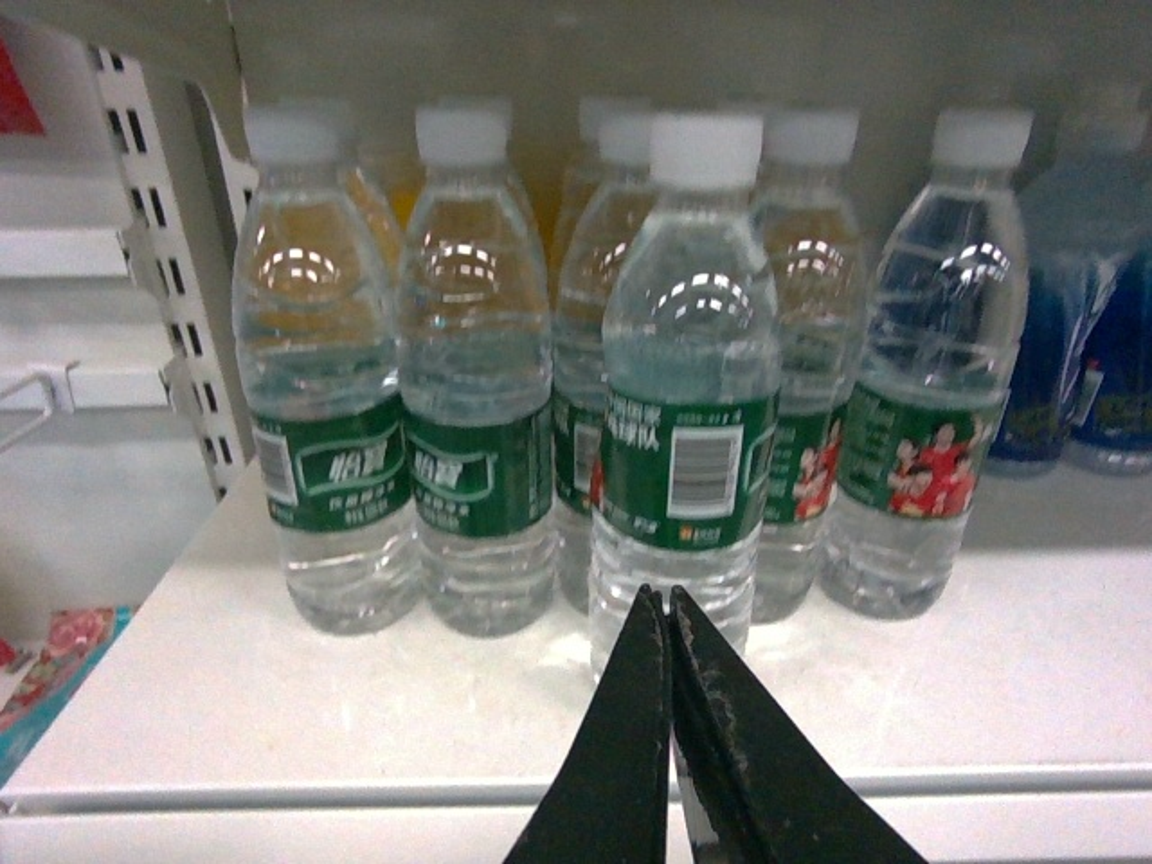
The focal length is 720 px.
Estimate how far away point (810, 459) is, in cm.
29.8
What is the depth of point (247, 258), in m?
0.27
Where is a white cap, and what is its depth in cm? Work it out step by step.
Pixel: (706, 152)
Endpoints: (652, 151), (758, 151)
Span in pixels = 758 - 652 = 106 px
Real span ≈ 2.9 cm
Depth = focal length · real span / span in pixels = 720 · 2.9 / 106 = 19.7 cm
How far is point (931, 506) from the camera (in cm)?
31.2
